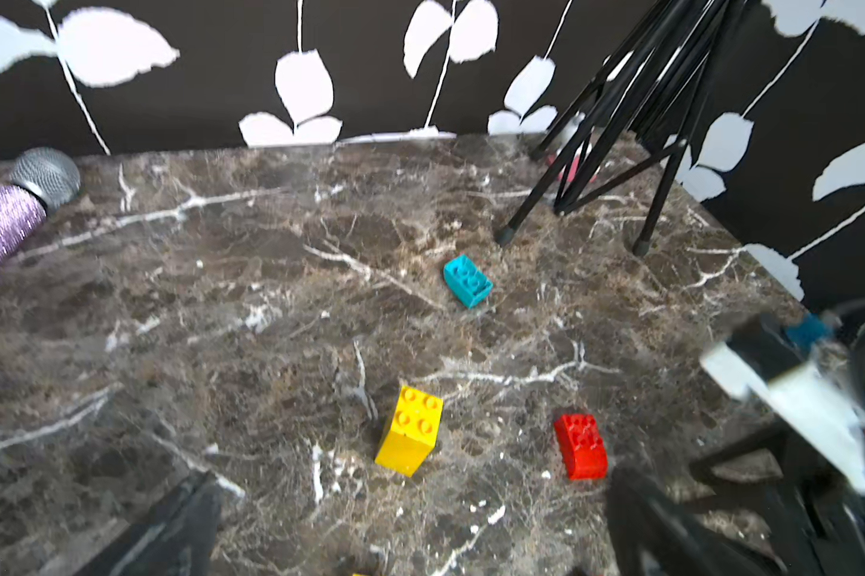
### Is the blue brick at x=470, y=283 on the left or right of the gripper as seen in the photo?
right

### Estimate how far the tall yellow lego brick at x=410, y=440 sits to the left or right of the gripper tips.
right 3 mm

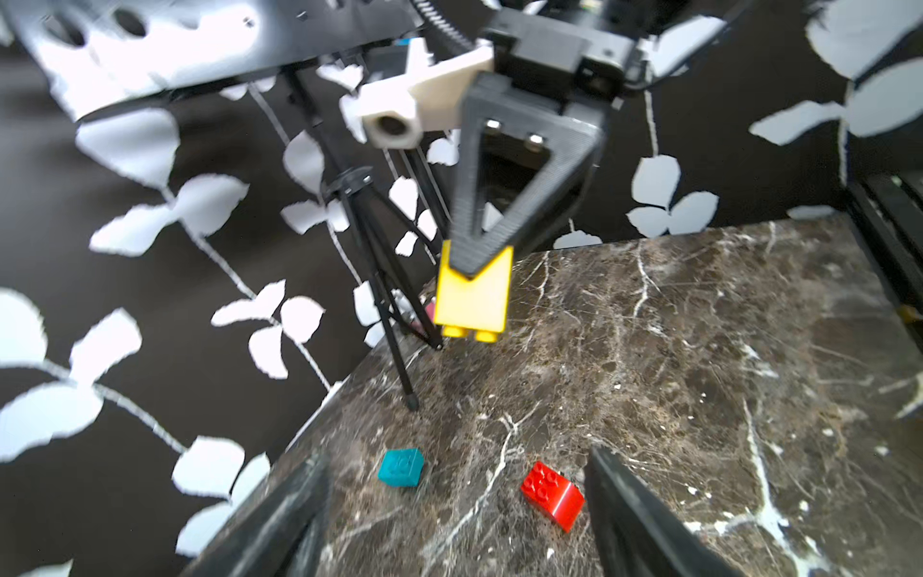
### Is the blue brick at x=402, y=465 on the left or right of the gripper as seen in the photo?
left

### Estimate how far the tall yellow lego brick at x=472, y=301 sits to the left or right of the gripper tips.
right 9 mm

